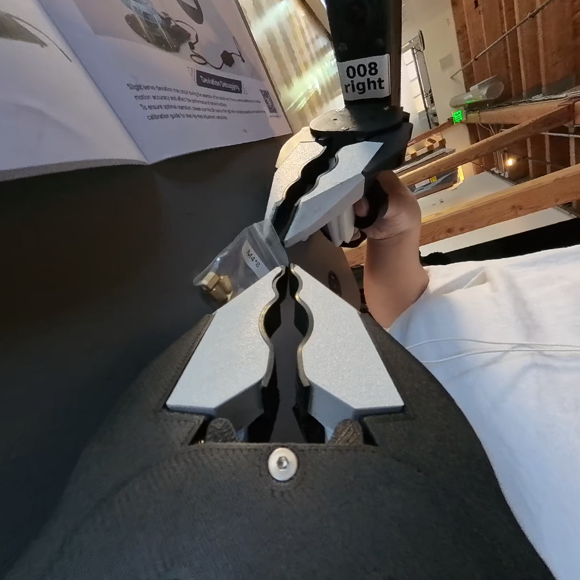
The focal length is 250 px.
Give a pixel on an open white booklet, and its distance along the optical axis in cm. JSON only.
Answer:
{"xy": [121, 88], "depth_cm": 11.0}

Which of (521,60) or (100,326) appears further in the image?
(521,60)

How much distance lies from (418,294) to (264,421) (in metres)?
0.277

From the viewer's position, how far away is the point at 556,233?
3471mm

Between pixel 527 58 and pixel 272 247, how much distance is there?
6501 mm

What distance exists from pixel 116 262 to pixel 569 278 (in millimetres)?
369

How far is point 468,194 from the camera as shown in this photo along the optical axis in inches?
192.77

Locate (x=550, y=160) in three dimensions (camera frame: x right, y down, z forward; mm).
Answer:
(4091, -2038, 3910)

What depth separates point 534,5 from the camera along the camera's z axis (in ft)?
12.101

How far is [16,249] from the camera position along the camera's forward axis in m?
0.072

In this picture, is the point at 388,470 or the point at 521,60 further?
the point at 521,60

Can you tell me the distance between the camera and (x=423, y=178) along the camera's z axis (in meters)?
3.799

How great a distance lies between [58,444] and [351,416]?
8.1 centimetres

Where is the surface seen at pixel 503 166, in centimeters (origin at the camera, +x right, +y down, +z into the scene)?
(425.2, -246.3, 495.4)

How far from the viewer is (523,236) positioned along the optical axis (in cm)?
362.3

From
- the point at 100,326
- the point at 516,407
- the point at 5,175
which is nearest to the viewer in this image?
the point at 5,175

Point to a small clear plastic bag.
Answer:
(247, 259)

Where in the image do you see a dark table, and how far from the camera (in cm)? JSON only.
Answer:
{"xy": [89, 281], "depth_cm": 8.5}

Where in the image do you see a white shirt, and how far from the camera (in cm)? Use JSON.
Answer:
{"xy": [493, 346], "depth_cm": 21.9}

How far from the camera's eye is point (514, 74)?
446.4cm

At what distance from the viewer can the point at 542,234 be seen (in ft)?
11.600
